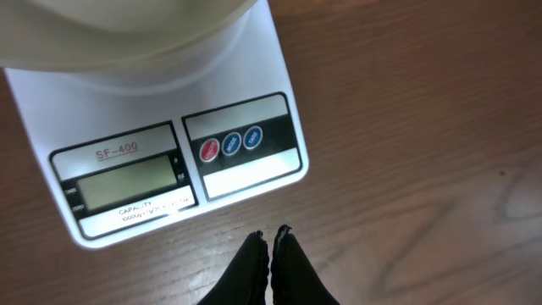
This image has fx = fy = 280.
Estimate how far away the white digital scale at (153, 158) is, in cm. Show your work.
Physical size ≈ 15.1 cm
Opposite edges: (38, 163), (291, 90)
Apparent size = √((291 − 38)² + (163 − 90)²) = 263 px
Depth = focal length × physical size / apparent size = 280 × 15.1 / 263 = 16.1 cm
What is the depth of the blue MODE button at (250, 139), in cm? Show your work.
Physical size ≈ 1.5 cm
Opposite edges: (244, 146), (261, 129)
Apparent size = √((261 − 244)² + (146 − 129)²) = 24 px
Depth = focal length × physical size / apparent size = 280 × 1.5 / 24 = 17.5 cm
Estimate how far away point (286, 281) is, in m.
0.067
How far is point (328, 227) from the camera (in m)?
0.212
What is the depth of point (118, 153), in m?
0.158
